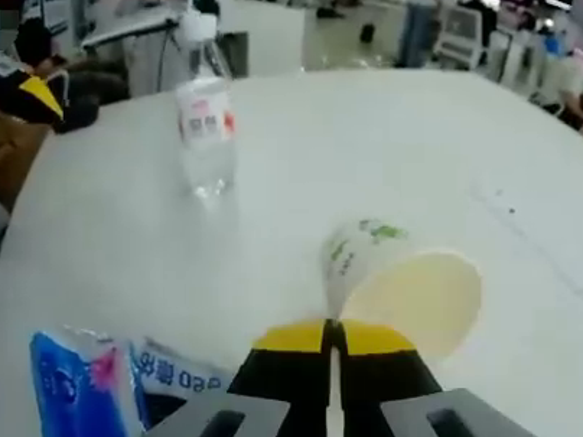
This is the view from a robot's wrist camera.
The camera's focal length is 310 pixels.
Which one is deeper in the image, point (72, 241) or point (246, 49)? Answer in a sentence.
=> Of point (246, 49) and point (72, 241), the one with the larger depth is point (246, 49).
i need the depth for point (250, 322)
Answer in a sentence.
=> Along the camera's viewing axis, point (250, 322) is 0.216 m out.
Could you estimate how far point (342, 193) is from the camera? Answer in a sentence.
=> From the lens, point (342, 193) is about 0.326 m away.
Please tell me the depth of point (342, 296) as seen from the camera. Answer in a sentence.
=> In this image, the depth of point (342, 296) is roughly 0.120 m.
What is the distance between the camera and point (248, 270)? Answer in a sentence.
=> From the lens, point (248, 270) is about 0.251 m away.
